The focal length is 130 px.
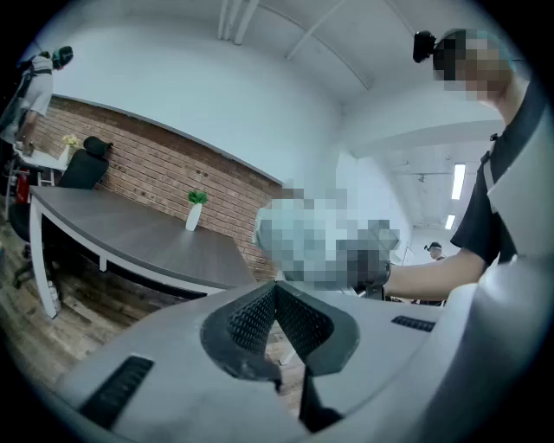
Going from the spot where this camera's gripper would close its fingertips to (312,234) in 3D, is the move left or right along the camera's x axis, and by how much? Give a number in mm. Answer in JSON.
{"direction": "right", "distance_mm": 43}

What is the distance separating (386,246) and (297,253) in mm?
143

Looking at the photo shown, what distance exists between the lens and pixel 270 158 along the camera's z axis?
1152 mm

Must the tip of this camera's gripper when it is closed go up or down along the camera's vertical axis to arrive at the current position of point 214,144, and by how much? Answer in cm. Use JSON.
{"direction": "up", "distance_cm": 66.0}

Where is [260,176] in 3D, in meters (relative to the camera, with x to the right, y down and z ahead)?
(-0.160, -0.433, 1.269)

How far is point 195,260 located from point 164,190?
2.764 feet

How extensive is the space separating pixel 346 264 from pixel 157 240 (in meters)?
0.709

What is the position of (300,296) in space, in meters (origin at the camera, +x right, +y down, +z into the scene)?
(0.016, 0.052, 0.079)

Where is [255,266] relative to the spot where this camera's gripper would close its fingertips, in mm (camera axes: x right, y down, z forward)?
(-235, 461, 1237)

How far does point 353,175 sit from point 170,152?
1.886 metres

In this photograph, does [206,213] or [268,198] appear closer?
[206,213]

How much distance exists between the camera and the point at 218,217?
44.54 inches

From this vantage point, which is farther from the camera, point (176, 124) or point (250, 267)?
point (250, 267)

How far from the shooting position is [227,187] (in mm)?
1138

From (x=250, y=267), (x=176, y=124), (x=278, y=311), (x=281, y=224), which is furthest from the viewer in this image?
(x=250, y=267)

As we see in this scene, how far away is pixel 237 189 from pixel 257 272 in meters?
0.889

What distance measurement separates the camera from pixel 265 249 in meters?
0.204

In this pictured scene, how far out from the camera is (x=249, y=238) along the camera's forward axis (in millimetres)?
1285

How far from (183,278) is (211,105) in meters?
1.314

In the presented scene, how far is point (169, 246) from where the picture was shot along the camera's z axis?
477mm

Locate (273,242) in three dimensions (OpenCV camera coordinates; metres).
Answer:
(-0.006, 0.035, 0.190)

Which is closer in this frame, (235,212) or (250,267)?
(235,212)

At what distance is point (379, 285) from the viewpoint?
6.07 inches

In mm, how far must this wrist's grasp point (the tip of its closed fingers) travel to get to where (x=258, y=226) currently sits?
111

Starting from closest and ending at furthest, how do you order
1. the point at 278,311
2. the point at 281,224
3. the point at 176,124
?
the point at 278,311, the point at 281,224, the point at 176,124

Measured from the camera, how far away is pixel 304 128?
50.63 inches

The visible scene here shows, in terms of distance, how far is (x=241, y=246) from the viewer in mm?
1252
